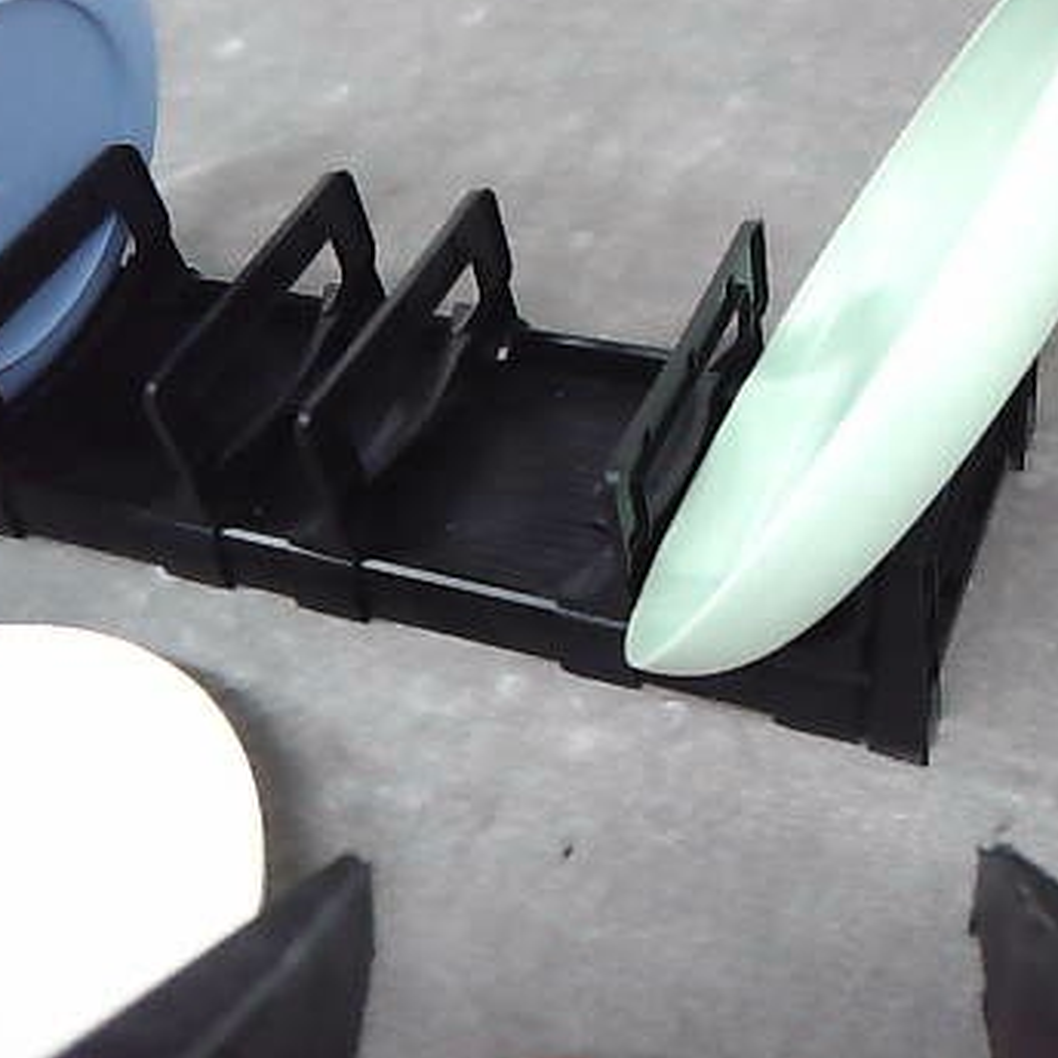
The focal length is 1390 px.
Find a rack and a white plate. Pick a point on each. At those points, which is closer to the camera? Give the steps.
Rack: pixel (373, 453), depth ~ 41.0 cm
White plate: pixel (927, 309), depth ~ 23.7 cm
Compare the depths: 23.7 < 41.0
Closer to the camera: white plate
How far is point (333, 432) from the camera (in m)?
0.368
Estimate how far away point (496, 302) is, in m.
0.444
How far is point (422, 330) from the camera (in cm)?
44.2
